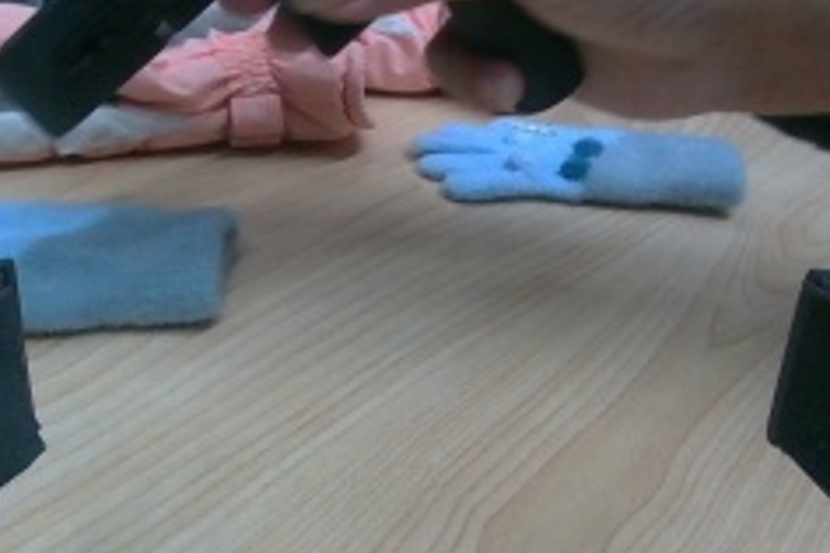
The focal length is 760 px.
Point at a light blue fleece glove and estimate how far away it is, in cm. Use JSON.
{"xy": [513, 159], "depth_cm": 32.1}
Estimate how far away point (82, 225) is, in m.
0.250
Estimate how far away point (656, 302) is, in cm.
24.7
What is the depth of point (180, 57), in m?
0.314
